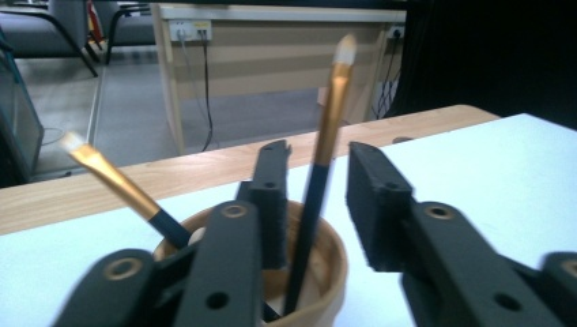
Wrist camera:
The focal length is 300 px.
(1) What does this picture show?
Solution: A black gripper reaches toward a tan cup holding dark-handled brushes with gold-colored bands, on a table with a white surface and a wooden edge.
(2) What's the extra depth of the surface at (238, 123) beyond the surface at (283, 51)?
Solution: 0.54 meters.
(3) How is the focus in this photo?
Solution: Somewhat soft, with slight blur
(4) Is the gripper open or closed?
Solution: The gripper is open, with a gap between its two fingers.
